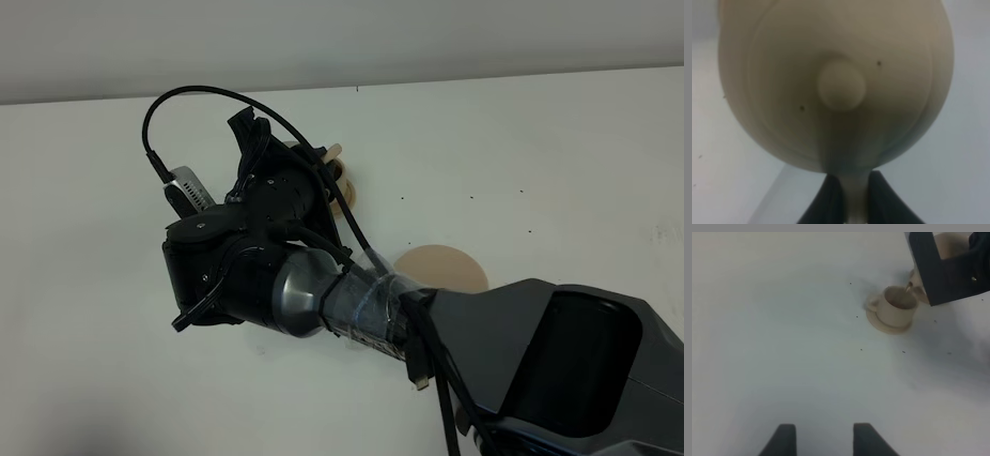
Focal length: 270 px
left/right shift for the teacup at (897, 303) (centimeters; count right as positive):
+14
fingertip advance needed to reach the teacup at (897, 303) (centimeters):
36
